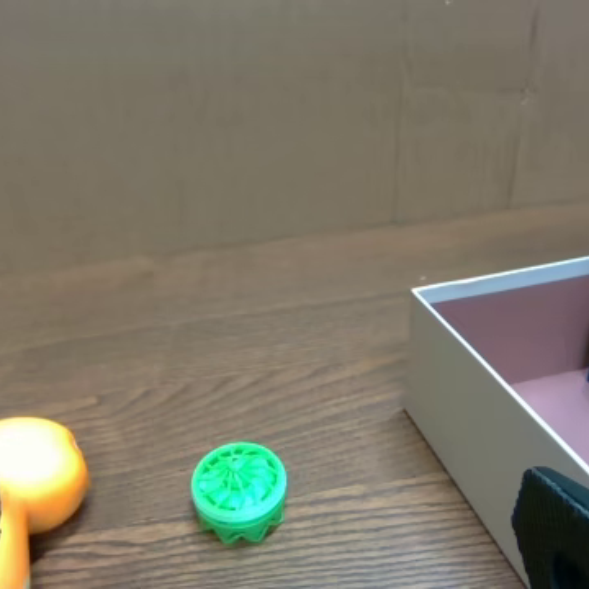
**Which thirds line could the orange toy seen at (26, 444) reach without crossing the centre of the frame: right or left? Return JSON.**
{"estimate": "left"}

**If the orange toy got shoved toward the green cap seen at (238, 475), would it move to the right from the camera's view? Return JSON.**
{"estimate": "yes"}

